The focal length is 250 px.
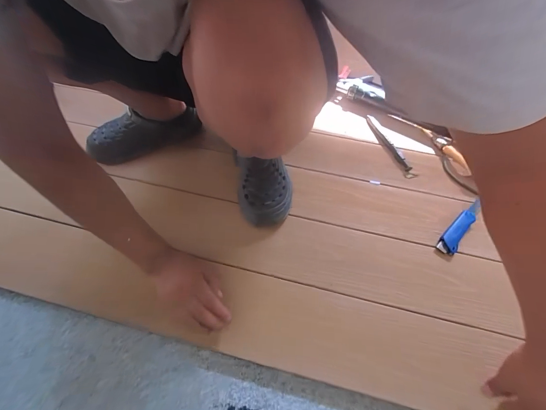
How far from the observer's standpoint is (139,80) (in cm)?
50.7

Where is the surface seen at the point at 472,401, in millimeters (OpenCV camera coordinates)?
(313, 308, 398)

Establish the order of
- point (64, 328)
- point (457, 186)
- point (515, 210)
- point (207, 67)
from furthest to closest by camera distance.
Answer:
point (457, 186) > point (64, 328) > point (515, 210) > point (207, 67)

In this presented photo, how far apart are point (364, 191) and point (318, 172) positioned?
125 mm

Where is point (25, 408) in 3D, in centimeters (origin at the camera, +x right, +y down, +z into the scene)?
(-38.5, 31.7, 39.6)

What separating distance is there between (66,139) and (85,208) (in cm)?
9.9

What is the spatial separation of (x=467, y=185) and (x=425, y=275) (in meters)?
0.281

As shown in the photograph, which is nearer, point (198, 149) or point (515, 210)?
point (515, 210)

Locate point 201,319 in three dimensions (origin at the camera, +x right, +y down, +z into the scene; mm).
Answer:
(-116, 186, 414)

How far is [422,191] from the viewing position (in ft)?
2.071

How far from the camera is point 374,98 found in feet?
2.504

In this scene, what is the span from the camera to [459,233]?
1.786 ft

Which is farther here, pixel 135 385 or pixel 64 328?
pixel 64 328

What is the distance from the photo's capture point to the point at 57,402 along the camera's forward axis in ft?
1.321

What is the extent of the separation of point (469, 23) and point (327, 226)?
1.433 ft

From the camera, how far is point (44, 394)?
0.408 meters

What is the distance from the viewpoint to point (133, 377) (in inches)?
16.57

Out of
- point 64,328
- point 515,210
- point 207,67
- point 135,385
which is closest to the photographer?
point 207,67

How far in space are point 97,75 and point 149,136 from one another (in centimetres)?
21.5

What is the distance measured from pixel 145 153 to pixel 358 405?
67.0cm

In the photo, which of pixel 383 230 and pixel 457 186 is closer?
pixel 383 230

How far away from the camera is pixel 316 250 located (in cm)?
54.4

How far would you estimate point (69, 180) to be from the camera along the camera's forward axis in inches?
14.28
